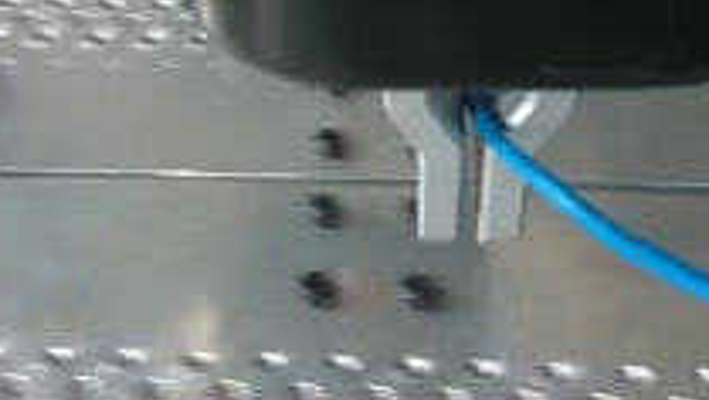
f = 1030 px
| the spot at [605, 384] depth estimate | 279 millimetres |
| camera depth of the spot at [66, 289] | 311 millimetres |
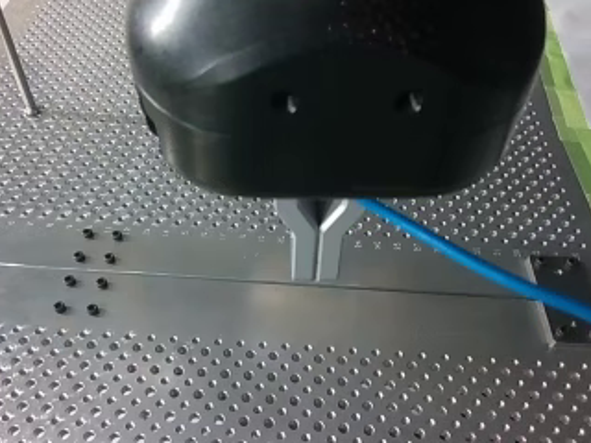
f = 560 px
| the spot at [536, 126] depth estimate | 722 millimetres |
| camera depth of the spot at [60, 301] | 507 millimetres |
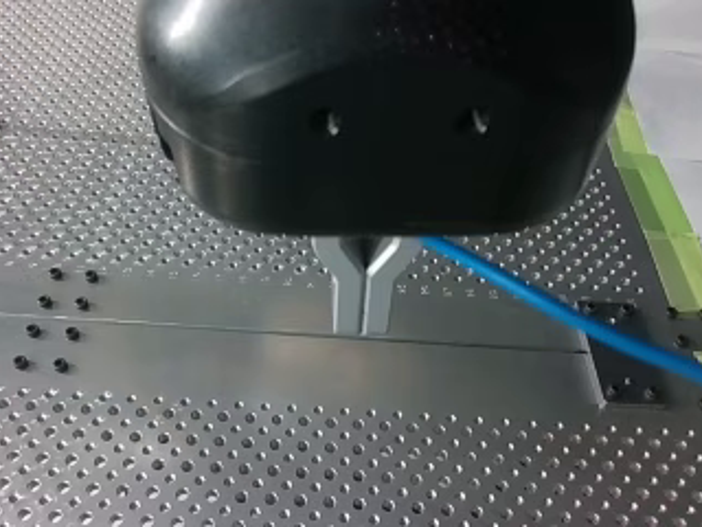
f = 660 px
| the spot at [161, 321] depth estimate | 535 millimetres |
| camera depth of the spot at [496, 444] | 490 millimetres |
